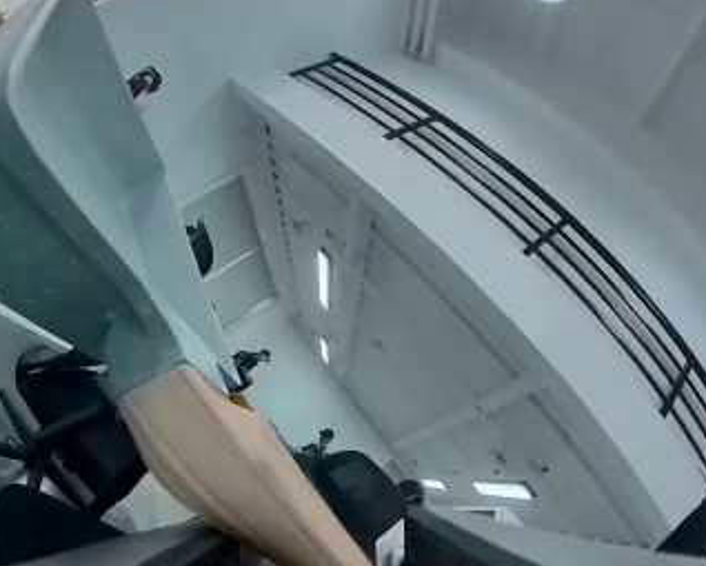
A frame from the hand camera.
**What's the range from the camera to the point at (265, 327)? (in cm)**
About 670.0 cm.

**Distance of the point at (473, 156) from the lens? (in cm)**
About 297.0 cm.

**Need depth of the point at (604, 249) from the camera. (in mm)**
About 2453 mm.

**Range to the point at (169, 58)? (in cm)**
About 272.1 cm.

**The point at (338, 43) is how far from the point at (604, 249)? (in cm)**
About 363.7 cm.

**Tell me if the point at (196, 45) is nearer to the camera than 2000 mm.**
No.

